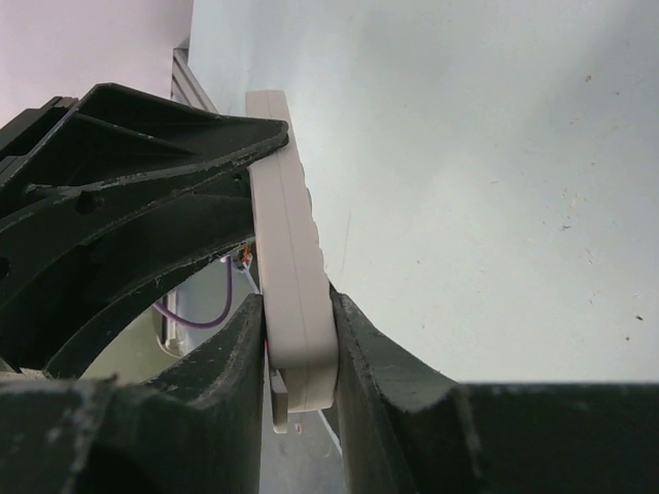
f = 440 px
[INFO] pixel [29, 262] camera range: 12.8 cm.
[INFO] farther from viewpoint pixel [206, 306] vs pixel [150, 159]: Pixel [206, 306].
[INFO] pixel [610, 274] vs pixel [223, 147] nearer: Pixel [223, 147].
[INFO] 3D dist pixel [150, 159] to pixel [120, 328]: 7.0 cm.
